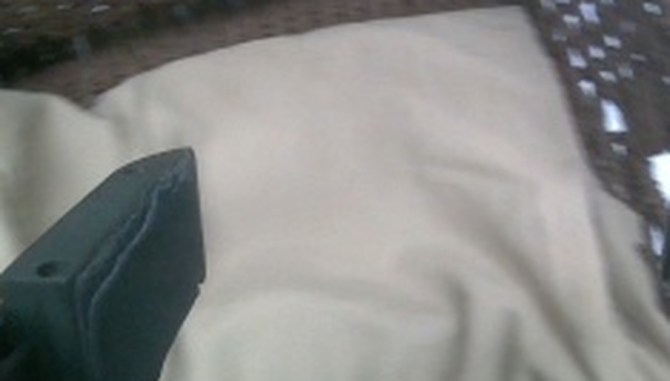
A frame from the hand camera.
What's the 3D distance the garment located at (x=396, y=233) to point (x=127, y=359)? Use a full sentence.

The actual distance between the garment located at (x=396, y=233) and point (x=127, y=359) is close to 18.7 centimeters.

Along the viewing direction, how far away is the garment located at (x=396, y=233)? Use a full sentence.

As far as I can tell, the garment located at (x=396, y=233) is 25.8 centimeters from the camera.

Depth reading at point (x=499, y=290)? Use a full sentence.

As far as I can tell, point (x=499, y=290) is 23.9 centimeters from the camera.

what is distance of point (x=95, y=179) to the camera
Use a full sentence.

The estimated depth of point (x=95, y=179) from the camera is 25.5 centimeters.

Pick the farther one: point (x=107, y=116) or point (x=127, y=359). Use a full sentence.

Of point (x=107, y=116) and point (x=127, y=359), the one sitting further away is point (x=107, y=116).

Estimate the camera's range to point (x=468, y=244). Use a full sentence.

Measured from the camera, point (x=468, y=244) is 24.9 centimeters away.

